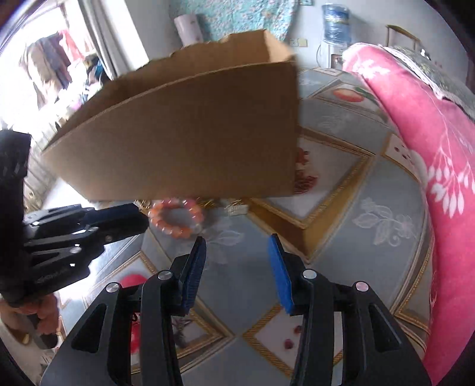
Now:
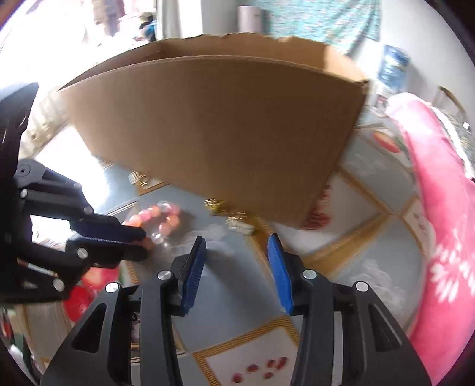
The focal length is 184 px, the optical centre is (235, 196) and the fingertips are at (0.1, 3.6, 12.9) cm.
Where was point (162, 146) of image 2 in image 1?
[153, 168]
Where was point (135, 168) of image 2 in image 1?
[135, 197]
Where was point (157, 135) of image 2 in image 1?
[146, 160]
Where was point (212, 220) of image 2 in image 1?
[215, 214]
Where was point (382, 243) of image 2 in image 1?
[372, 182]
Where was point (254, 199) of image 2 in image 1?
[244, 186]
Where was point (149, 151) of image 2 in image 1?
[143, 177]
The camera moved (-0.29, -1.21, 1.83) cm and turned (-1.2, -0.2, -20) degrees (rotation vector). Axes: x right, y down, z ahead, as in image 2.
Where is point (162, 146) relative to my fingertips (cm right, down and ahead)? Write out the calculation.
In image 1: (153, 168)
Lens distortion: small
Without the rotation = (153, 168) rotated by (1.2, 0.2, 20) degrees = (169, 138)
Parallax in y = 138 - 146 = -8 px, too small to triangulate
Depth by eye ~ 12.6 cm
Right of the camera ~ -5.5 cm
Down from the camera ~ -3.7 cm
Offset = (right, down, depth) - fingertips = (-5.5, -3.7, 12.6) - (0.1, 3.6, 12.9) = (-5.6, -7.3, -0.3) cm
If I closed now, would that point be between the fingertips? no
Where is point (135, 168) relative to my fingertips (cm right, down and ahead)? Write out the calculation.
In image 1: (135, 197)
Lens distortion: too large to triangulate
Depth by eye ~ 17.5 cm
Right of the camera ~ -10.7 cm
Down from the camera ~ -2.9 cm
Offset = (right, down, depth) - fingertips = (-10.7, -2.9, 17.5) - (0.1, 3.6, 12.9) = (-10.8, -6.5, 4.6) cm
If I closed now, would that point be between the fingertips? no
